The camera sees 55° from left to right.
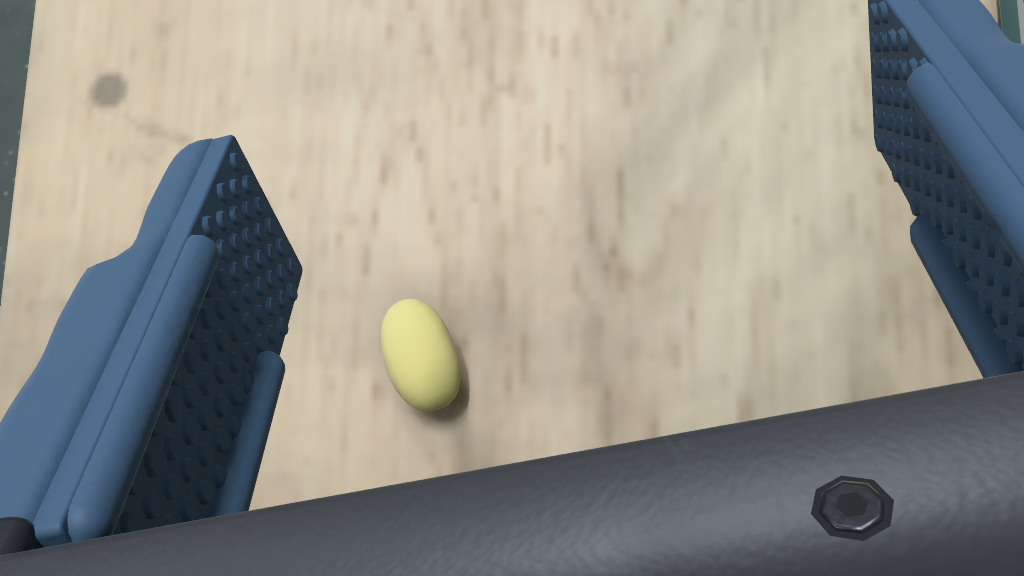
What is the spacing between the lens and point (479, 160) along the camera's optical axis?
301 mm

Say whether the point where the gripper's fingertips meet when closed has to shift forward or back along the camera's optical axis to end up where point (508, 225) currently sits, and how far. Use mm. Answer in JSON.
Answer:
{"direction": "forward", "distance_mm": 144}

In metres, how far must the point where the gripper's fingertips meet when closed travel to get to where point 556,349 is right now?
0.142

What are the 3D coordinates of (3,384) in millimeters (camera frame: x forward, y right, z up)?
(306, -159, -30)

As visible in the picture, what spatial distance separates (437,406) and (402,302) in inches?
1.24

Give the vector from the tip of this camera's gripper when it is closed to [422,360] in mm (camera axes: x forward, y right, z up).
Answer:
(119, -31, -44)

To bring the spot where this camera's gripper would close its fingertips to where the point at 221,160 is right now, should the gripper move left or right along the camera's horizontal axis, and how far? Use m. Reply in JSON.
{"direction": "left", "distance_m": 0.050}

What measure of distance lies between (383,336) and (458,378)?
2.4cm

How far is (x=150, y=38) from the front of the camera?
32.4cm

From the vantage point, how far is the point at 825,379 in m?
0.276

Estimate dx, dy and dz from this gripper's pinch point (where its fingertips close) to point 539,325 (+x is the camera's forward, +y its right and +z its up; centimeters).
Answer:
(13.7, 0.2, -3.5)

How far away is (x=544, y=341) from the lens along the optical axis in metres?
0.288

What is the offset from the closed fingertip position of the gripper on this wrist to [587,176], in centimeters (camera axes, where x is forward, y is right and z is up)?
(14.4, 1.6, 1.0)

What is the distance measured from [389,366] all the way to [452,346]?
1.9 centimetres

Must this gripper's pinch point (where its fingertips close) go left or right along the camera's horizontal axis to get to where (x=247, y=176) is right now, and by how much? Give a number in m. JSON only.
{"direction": "left", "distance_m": 0.048}

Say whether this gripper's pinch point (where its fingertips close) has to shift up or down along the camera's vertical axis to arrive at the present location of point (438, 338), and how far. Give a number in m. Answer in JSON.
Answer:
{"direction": "down", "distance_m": 0.038}

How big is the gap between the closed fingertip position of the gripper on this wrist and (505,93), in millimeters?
158

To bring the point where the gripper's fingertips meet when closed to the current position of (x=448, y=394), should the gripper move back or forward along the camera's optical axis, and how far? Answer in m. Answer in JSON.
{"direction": "forward", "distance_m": 0.122}

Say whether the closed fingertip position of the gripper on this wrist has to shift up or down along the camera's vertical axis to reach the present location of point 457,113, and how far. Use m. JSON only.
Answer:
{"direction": "up", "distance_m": 0.031}

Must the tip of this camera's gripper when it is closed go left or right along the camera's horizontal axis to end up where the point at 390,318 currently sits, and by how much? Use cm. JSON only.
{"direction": "left", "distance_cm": 4.1}
